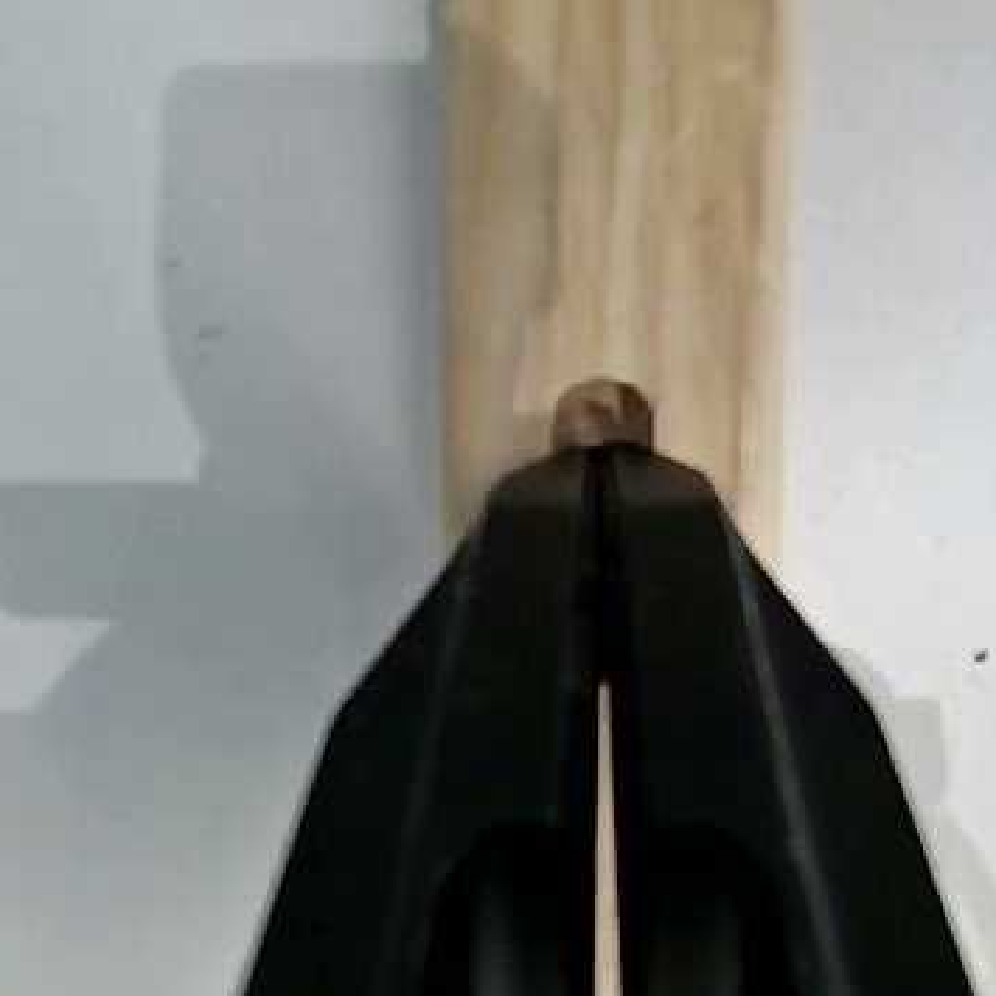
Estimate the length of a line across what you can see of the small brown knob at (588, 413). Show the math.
Real size ≈ 1.2 cm
Edges: (554, 416), (652, 410)
Apparent size = √((652 − 554)² + (416 − 410)²) = 98 px
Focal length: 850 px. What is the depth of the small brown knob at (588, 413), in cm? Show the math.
Distance = focal length × real size / apparent size = 850 × 1.2 / 98 = 10.4 cm
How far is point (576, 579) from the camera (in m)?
0.071
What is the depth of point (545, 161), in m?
0.100
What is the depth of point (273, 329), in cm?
10.5
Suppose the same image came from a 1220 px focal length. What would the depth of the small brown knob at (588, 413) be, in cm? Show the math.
Distance = focal length × real size / apparent size = 1220 × 1.2 / 98 = 14.9 cm
